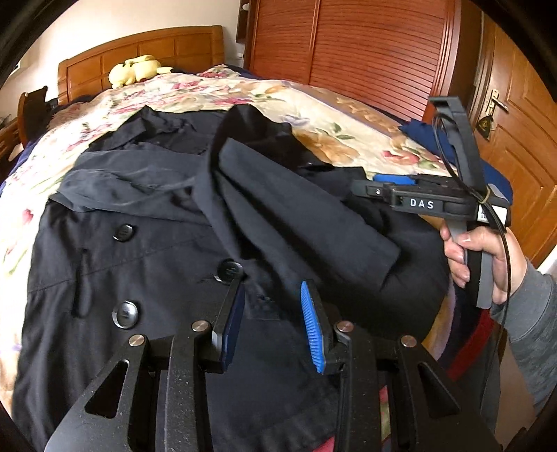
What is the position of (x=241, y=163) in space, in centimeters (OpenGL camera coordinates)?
(-2.7, 6.1, -17.8)

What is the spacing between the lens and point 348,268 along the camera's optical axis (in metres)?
0.155

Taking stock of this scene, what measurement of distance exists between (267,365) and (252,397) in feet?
0.074

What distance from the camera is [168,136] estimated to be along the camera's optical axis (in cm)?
35.3

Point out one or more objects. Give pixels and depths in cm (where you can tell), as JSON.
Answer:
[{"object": "dark navy double-breasted coat", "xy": [146, 250], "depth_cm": 16.5}, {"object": "wooden slatted wardrobe", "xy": [366, 52]}]

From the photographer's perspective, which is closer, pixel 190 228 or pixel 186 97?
pixel 190 228

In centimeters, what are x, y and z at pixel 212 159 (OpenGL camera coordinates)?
(-5.5, 6.8, -18.4)

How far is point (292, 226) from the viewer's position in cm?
16.7

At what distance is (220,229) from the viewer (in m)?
0.163

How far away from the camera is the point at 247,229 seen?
16.2 cm

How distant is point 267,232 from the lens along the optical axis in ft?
0.525

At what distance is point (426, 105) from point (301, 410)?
848 mm

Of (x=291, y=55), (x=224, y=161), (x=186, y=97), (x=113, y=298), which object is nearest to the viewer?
(x=113, y=298)

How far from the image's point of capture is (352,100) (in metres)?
0.574

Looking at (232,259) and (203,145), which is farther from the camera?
(203,145)

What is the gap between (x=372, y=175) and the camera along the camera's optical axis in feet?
1.028

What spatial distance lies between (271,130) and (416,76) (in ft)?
2.097

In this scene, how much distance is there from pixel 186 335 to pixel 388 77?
0.922 metres
